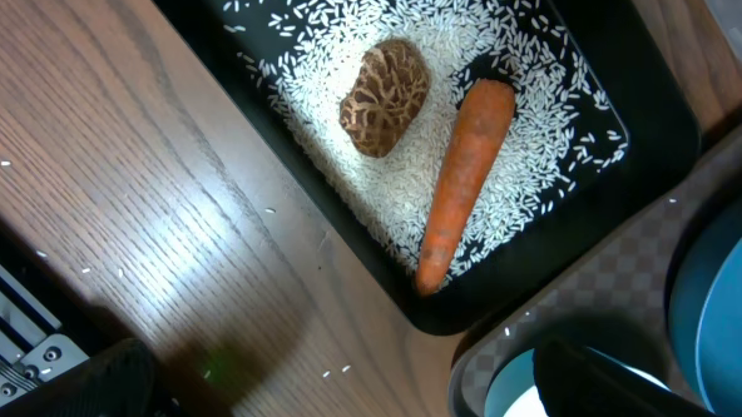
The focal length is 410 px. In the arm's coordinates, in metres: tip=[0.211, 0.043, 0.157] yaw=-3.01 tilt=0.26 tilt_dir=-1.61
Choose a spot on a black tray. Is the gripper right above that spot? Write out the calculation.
Black tray: at (484, 294)
Spot straight below the gripper: (331, 221)
Offset right in the picture ≈ 0.095 m
Offset up in the picture ≈ -0.045 m
Picture right, in the arm's axes = (cos(yaw), sin(yaw)) = (cos(-3.01), sin(-3.01)) = (-0.991, -0.131)
Picture up, in the arm's axes = (-sin(yaw), cos(yaw)) = (0.131, -0.991)
Move = offset right * picture right + offset up * picture up = 0.095 * (-0.991, -0.131) + (-0.045) * (0.131, -0.991) = (-0.100, 0.032) m
Goal = tip + move = (0.211, 0.043) + (-0.100, 0.032) = (0.111, 0.075) m
Length of the move = sqrt((-0.100)^2 + 0.032^2) = 0.105 m
Lined up (within 0.02 m)? 0.105 >= 0.02, so no
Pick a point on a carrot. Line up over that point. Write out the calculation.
Carrot: at (486, 108)
Spot straight below the gripper: (331, 221)
Offset right in the picture ≈ 0.082 m
Offset up in the picture ≈ 0.066 m
Picture right, in the arm's axes = (cos(yaw), sin(yaw)) = (cos(-3.01), sin(-3.01)) = (-0.991, -0.131)
Picture up, in the arm's axes = (-sin(yaw), cos(yaw)) = (0.131, -0.991)
Move = offset right * picture right + offset up * picture up = 0.082 * (-0.991, -0.131) + 0.066 * (0.131, -0.991) = (-0.073, -0.076) m
Goal = tip + move = (0.211, 0.043) + (-0.073, -0.076) = (0.138, -0.033) m
Length of the move = sqrt((-0.073)^2 + (-0.076)^2) = 0.105 m
Already lined up (within 0.02 m)? 0.105 >= 0.02, so no
